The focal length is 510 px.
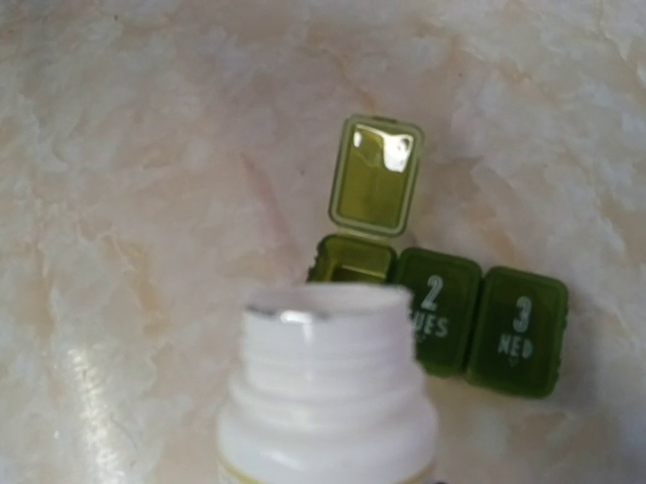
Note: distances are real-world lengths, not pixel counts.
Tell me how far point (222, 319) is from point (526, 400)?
11.8 cm

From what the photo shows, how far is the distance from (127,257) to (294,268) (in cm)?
7.6

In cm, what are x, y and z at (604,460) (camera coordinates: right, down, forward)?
(9.8, 7.5, 15.5)

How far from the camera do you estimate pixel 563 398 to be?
0.167 metres

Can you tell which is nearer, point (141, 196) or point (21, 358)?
point (21, 358)

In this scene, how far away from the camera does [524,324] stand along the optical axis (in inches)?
6.19

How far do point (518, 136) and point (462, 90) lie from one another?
0.119 feet

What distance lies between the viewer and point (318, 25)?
0.269 m

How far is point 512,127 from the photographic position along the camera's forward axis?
0.221 metres

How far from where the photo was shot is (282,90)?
250 millimetres

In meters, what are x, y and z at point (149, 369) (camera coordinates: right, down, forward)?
(-0.066, 0.050, 0.195)

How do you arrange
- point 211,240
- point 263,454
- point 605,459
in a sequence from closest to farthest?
point 263,454 → point 605,459 → point 211,240

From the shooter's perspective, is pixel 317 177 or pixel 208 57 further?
pixel 208 57

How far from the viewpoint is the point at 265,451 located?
2.50 inches

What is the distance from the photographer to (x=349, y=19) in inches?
10.52

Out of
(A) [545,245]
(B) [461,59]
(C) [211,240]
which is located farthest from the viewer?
(B) [461,59]

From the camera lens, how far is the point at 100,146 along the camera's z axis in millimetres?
252

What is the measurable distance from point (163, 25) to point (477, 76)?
18.6cm

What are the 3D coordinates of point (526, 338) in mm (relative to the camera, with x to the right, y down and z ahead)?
(66, 30, 155)

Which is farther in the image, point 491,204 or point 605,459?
point 491,204

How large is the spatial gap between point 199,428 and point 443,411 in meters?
0.089

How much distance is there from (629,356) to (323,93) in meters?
0.177

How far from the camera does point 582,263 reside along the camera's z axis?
0.188 meters
